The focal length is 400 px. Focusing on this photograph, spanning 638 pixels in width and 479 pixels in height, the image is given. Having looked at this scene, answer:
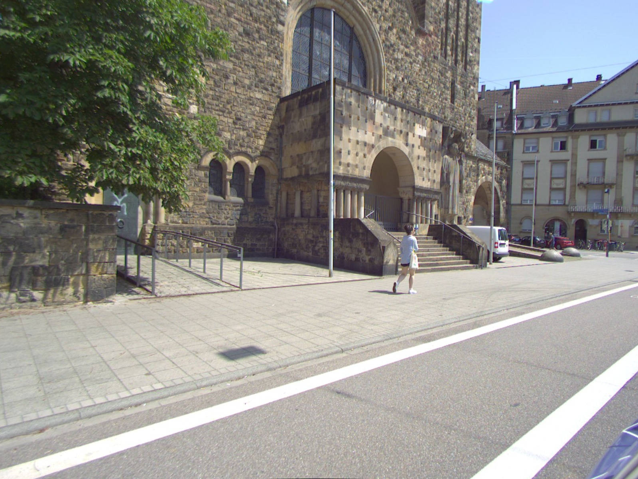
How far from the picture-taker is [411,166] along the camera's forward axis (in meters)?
18.1

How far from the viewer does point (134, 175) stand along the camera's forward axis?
22.9 feet

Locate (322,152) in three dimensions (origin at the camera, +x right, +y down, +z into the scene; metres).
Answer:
(0.15, -3.24, 15.24)

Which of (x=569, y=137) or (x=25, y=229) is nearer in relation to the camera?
(x=25, y=229)

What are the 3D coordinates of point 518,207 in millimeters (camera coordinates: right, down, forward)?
(28321, -4343, 56062)

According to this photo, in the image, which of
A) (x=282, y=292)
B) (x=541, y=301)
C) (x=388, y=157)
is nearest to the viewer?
(x=282, y=292)

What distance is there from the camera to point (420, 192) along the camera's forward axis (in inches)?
727

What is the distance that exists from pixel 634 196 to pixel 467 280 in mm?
52812

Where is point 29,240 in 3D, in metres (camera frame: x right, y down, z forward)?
(-4.72, 0.02, 6.44)

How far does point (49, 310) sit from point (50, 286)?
46 centimetres

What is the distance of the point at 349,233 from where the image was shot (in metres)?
14.1

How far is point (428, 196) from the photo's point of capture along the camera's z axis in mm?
18864

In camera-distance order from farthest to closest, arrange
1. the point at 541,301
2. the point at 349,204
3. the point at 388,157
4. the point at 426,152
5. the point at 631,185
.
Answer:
the point at 631,185
the point at 388,157
the point at 426,152
the point at 349,204
the point at 541,301

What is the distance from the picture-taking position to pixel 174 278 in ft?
32.3

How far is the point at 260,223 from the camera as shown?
55.7 feet

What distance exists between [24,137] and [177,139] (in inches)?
103

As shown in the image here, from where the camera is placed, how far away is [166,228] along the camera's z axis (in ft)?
46.9

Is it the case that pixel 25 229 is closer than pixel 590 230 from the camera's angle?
Yes

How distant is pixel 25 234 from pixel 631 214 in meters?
63.1

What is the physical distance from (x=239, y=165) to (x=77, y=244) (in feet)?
33.7

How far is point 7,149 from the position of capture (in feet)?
20.5

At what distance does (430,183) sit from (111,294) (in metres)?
15.2
